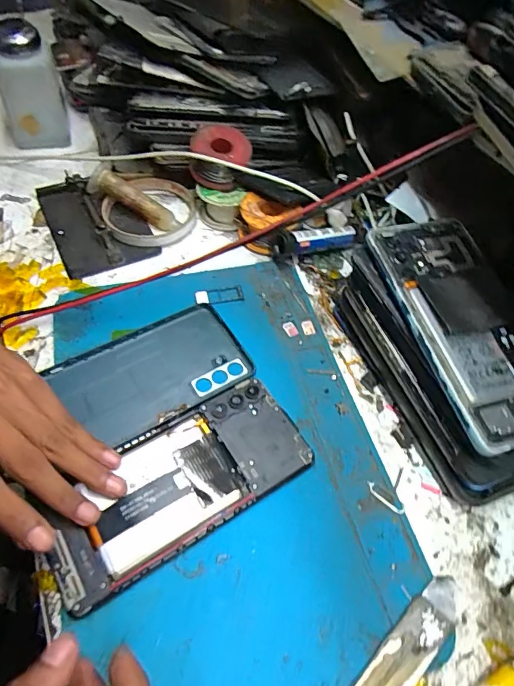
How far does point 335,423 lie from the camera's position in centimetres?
30.3

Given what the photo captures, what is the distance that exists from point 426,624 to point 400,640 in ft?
0.05

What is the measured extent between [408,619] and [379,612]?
0.050 feet

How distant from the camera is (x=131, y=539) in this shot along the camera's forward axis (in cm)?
24.4

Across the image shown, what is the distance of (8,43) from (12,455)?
0.39 meters

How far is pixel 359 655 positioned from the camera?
0.743 ft

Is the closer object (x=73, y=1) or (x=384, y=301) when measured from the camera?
(x=384, y=301)

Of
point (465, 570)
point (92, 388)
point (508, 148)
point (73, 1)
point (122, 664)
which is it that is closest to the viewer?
point (122, 664)

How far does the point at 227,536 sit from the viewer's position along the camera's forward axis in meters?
0.25

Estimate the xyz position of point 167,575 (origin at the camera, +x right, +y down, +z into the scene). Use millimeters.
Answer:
(-49, 127, 242)

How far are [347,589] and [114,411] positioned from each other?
18.0 cm

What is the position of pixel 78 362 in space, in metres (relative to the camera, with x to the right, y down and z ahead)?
(-0.126, 0.014, 0.310)

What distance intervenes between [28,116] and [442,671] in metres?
0.55

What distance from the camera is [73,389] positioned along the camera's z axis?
30.1 centimetres

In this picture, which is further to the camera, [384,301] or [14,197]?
[14,197]

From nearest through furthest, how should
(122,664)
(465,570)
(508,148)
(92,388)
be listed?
1. (122,664)
2. (508,148)
3. (465,570)
4. (92,388)

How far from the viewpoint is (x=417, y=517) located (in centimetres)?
27.1

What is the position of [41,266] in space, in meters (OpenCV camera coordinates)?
(-0.180, -0.064, 0.369)

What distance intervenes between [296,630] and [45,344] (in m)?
0.25

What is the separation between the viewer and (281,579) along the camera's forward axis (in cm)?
24.6

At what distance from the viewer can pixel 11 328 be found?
1.066ft

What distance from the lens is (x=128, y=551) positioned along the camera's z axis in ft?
0.79
